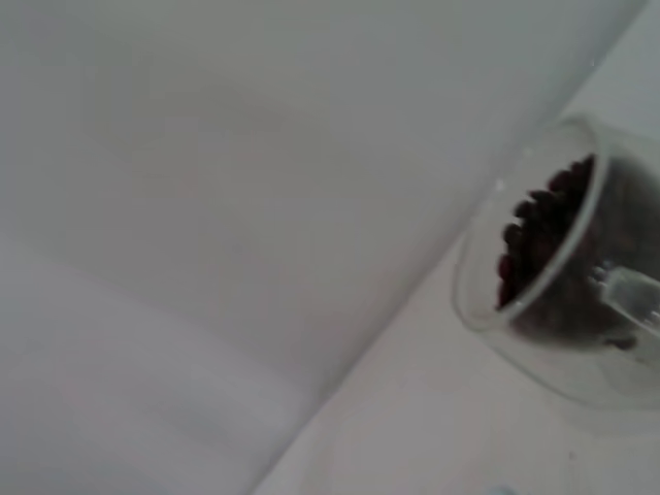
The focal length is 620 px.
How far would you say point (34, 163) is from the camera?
0.532m

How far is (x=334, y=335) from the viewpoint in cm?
61.5

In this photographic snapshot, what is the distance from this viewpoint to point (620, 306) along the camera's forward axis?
18.1 cm

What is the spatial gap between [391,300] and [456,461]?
0.246 meters

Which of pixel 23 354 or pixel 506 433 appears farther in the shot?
pixel 23 354

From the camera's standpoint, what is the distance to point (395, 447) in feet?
1.434

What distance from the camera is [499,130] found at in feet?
1.621

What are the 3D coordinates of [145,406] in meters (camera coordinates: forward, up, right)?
(0.683, -0.172, -0.208)

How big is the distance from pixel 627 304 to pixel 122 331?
1.777 feet

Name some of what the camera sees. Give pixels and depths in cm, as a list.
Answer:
- beans (541,232): 24.3 cm

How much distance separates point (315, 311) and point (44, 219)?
258 millimetres

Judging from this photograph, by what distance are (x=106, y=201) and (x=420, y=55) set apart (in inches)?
11.57

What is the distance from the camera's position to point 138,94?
49.6cm

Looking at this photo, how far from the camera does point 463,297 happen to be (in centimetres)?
25.2

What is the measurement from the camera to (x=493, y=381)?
351 mm

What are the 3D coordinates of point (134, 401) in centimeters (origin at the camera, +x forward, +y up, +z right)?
(68.0, -16.5, -21.9)

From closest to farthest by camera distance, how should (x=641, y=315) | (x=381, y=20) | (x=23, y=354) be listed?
(x=641, y=315) < (x=381, y=20) < (x=23, y=354)

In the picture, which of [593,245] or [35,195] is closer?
[593,245]
